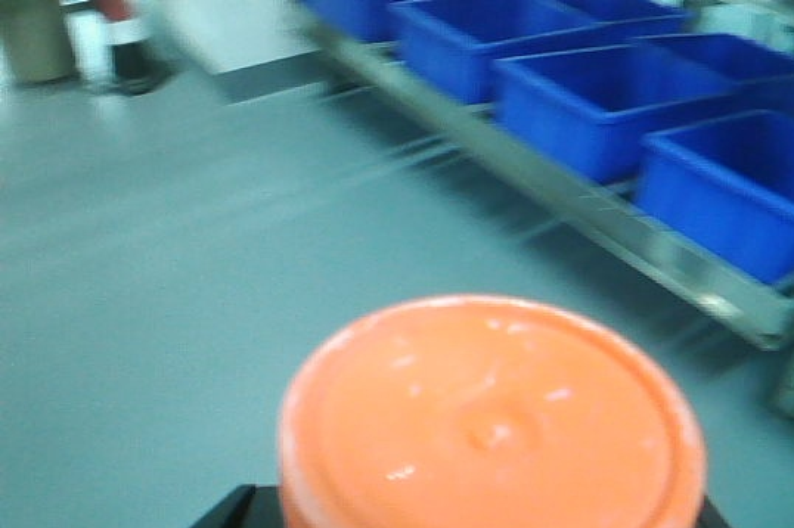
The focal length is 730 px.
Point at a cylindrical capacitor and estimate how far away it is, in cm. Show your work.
Pixel: (490, 441)
Endpoints: (282, 501), (701, 501)
Size in pixels = 701 − 282 = 419 px
Real size ≈ 4.9 cm
Depth = focal length × real size ÷ size in pixels = 730 × 4.9 ÷ 419 = 8.5 cm
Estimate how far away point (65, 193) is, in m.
2.077
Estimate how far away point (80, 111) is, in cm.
241.1
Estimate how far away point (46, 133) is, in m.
2.311
